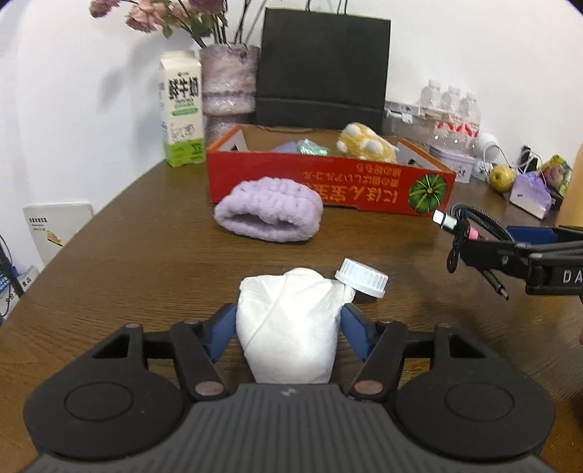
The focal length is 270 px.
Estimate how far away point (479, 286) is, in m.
0.22
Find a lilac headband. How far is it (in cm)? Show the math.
Position in the image: (270, 211)
Edges: (221, 198), (321, 218)
Size in the image = sqrt((321 - 221)^2 + (218 - 198)^2) = 102 px
Actual size: about 9.8 cm
Distance = focal length * actual size / size in the image = 270 * 9.8 / 102 = 25.9 cm
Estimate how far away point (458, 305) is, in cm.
20.0
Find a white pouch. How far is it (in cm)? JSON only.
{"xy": [288, 320], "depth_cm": 13.3}
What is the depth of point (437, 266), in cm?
24.8
